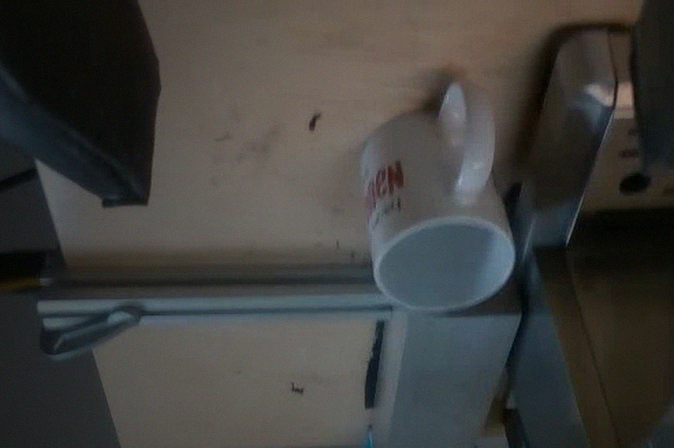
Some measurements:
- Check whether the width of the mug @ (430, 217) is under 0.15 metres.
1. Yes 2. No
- 1. Yes
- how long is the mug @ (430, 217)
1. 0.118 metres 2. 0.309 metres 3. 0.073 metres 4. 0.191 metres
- 1. 0.118 metres
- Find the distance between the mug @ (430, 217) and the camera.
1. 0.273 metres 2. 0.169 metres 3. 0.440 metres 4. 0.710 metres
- 3. 0.440 metres
